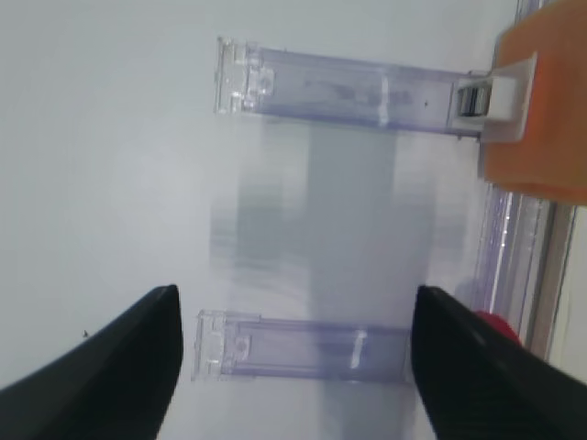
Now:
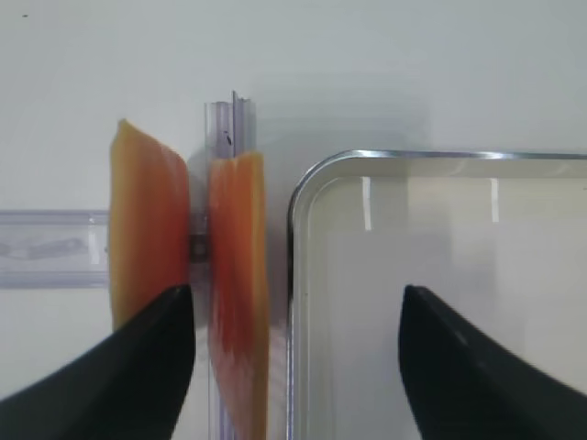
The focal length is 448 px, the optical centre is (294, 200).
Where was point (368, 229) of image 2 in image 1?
out of view
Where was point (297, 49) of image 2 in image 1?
out of view
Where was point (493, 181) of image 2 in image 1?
out of view
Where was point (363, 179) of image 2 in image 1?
out of view
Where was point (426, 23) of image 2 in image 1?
out of view
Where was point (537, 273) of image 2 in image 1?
out of view
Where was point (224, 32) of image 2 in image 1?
out of view
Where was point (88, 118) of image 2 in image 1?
out of view
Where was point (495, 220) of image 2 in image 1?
out of view
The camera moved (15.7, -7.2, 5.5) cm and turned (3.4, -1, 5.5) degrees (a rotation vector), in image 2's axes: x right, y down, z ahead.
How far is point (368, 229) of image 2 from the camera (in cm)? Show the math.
In image 1: out of view, so can't triangulate
Depth by eye ≈ 21.3 cm
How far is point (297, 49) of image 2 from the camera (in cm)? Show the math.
In image 1: out of view, so can't triangulate
Depth by eye ≈ 20.4 cm
